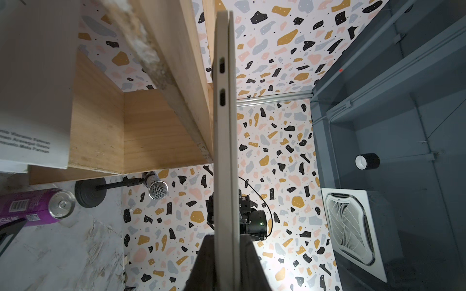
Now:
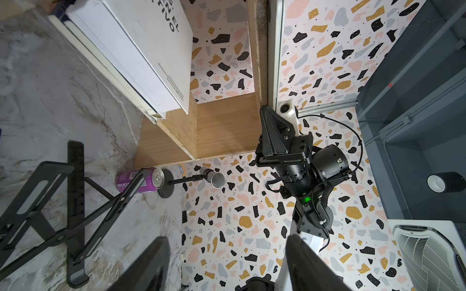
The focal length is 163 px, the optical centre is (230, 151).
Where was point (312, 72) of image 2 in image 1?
[271, 60]
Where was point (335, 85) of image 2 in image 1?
[294, 76]
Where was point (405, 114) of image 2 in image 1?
[348, 99]
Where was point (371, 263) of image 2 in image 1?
[307, 245]
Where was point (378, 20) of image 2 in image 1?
[343, 13]
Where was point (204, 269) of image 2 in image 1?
[153, 268]
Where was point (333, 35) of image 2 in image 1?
[295, 21]
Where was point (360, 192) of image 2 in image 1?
[305, 183]
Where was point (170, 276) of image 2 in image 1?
[107, 289]
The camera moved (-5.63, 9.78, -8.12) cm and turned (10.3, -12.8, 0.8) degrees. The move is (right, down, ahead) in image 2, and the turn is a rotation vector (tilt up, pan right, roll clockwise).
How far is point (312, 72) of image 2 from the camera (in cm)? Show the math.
In image 1: (271, 60)
Lens distortion: small, but non-square pixels can throw off triangulation
Estimated depth ≈ 64.2 cm
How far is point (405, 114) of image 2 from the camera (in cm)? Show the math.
In image 1: (348, 99)
Lens distortion: small
With the camera's turn undone = (348, 99) rotated by (-10.3, 12.8, -0.8) degrees = (407, 120)
Disparity in y = 120 - 114 = 6 px, too small to triangulate
Estimated depth ≈ 193.1 cm
